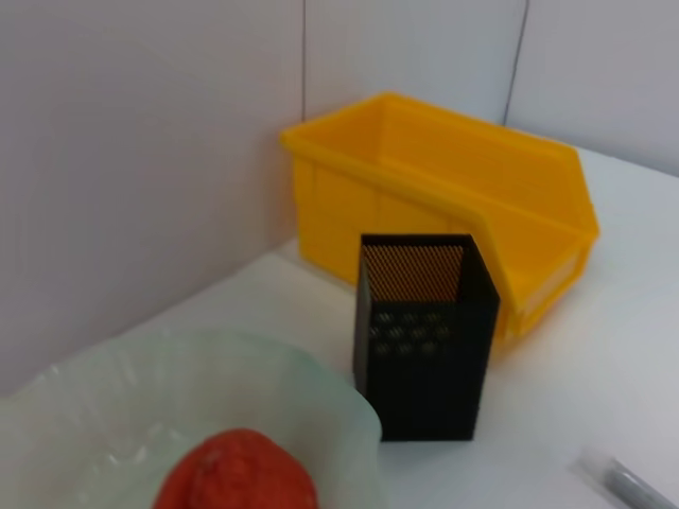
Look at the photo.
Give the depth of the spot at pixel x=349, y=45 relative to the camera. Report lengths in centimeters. 56.5 cm
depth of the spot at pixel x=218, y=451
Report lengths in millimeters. 308 mm
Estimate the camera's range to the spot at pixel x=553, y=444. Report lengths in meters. 0.409 m
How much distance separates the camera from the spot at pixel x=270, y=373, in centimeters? 39.6 cm
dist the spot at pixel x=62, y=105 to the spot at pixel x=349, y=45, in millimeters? 271 mm
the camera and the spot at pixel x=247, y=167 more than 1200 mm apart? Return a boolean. false
